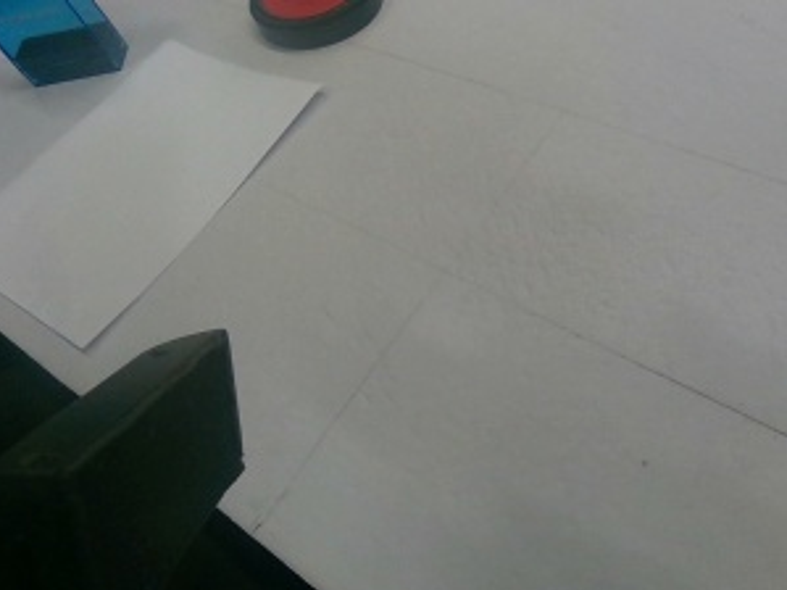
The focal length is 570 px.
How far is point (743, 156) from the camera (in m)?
0.218
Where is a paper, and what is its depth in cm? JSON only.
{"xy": [88, 225], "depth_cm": 24.7}
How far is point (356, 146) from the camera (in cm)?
24.9
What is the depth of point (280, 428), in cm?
19.0
